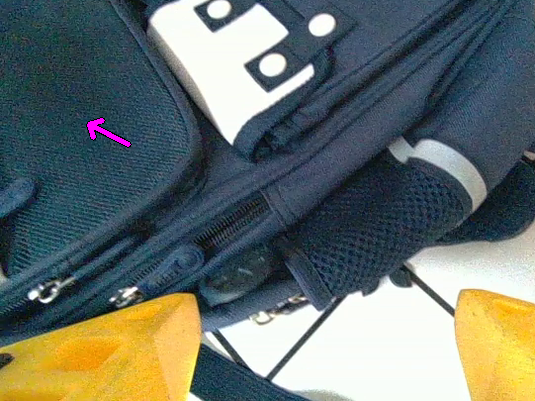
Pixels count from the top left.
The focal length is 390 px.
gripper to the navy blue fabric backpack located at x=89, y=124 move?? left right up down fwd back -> Left by 0.117 meters / up by 0.004 meters / forward by 0.117 meters
